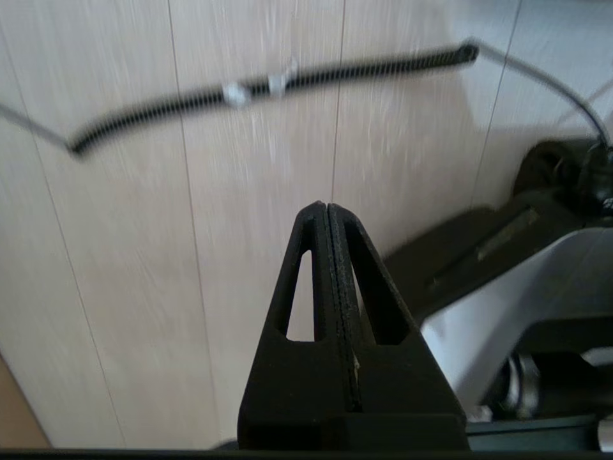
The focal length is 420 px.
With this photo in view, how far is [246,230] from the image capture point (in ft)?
2.086

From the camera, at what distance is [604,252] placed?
0.371 m

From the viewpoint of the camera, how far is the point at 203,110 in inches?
21.60

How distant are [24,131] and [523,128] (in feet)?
2.252

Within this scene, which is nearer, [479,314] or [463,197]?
[479,314]

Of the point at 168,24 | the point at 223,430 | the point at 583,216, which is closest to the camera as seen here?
the point at 583,216

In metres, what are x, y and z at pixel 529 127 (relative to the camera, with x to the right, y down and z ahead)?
(0.294, -0.135, 0.552)

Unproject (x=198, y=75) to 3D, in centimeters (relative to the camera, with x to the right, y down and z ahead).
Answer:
(-13.9, -19.8, 52.6)

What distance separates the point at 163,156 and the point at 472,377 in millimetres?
485

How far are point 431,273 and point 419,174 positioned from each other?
173mm

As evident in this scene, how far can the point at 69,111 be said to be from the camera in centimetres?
55.1

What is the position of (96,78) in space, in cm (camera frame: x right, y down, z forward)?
(-27.5, -19.8, 52.9)

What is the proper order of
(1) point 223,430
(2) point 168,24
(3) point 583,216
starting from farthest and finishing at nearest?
(1) point 223,430 → (2) point 168,24 → (3) point 583,216

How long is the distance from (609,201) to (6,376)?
3.321 ft

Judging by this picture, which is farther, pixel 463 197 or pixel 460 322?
pixel 463 197

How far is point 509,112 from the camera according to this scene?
0.544m

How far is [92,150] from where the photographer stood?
22.80 inches

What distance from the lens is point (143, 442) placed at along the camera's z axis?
881mm

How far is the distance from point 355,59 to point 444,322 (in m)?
0.328

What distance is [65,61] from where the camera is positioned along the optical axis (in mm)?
518

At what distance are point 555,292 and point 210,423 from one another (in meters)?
0.714

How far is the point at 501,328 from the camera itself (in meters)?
0.415

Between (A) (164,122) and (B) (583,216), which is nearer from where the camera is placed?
(B) (583,216)
